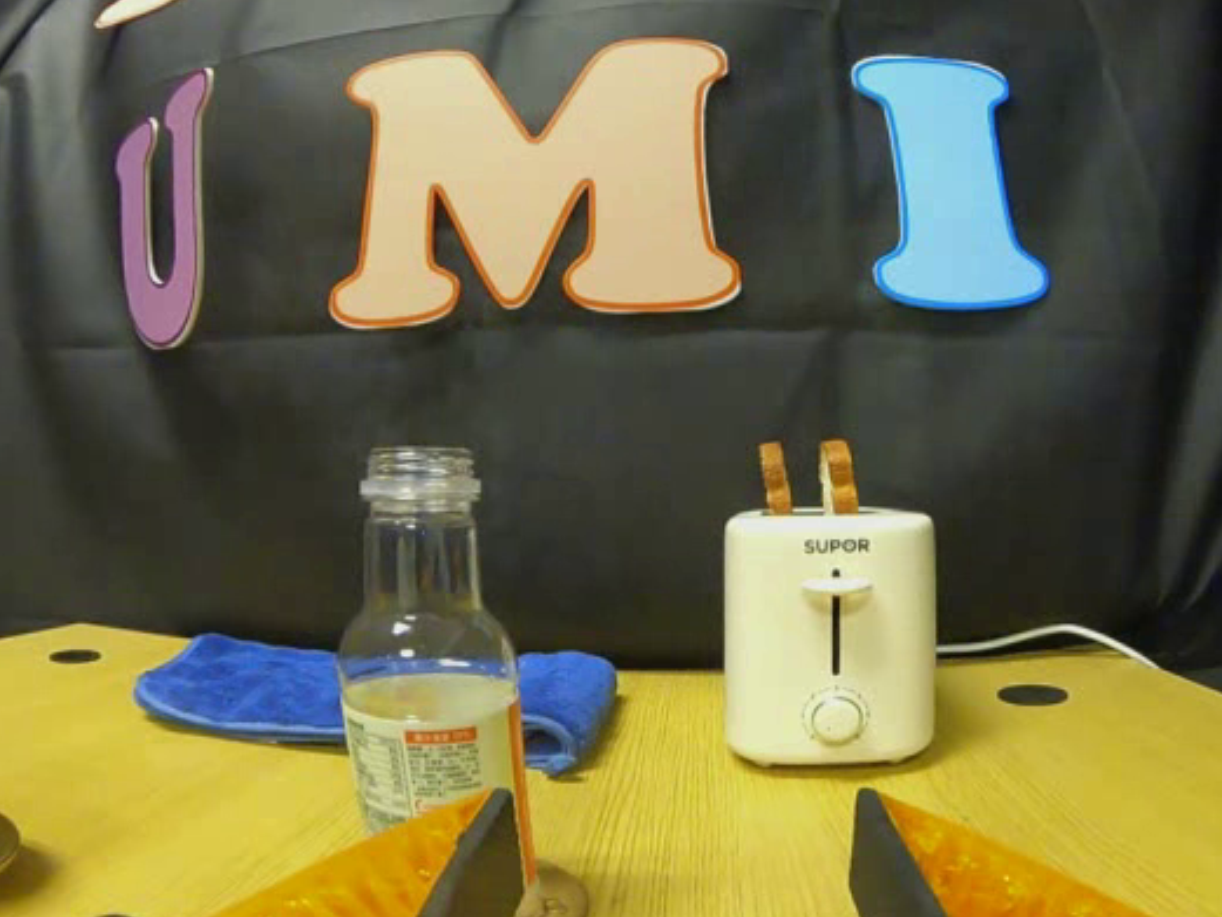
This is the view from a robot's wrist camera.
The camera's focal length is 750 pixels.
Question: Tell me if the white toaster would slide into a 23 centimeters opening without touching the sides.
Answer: yes

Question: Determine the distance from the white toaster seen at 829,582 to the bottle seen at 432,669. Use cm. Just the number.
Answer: 23.4

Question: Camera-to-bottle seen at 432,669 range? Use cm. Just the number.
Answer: 20.2

